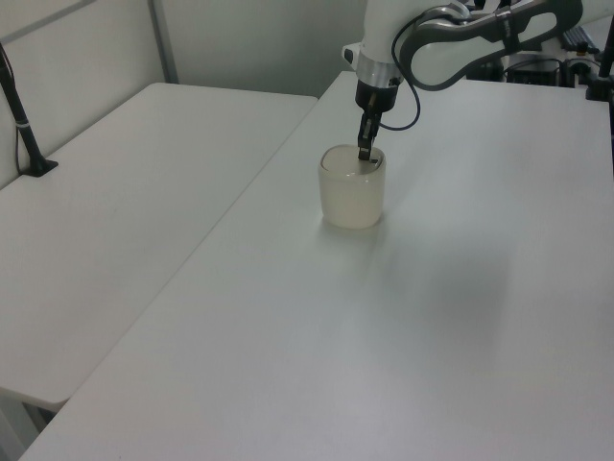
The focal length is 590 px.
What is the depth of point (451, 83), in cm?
90.4
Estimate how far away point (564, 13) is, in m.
0.813
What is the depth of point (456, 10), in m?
0.931
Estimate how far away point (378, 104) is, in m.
1.053
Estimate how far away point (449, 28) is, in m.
0.871
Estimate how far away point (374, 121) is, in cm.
107.7
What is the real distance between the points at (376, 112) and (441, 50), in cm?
22.0
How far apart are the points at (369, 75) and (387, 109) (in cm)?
8.2
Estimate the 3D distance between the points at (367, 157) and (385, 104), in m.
0.142
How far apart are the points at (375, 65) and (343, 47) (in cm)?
10.6
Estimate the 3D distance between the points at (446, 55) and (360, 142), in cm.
27.9
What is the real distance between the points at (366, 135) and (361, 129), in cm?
4.7
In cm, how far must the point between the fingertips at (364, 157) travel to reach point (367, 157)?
1.3
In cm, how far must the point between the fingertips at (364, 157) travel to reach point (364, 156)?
1.7
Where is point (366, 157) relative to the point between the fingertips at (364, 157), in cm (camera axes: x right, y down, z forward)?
0.4, 0.2, -1.9
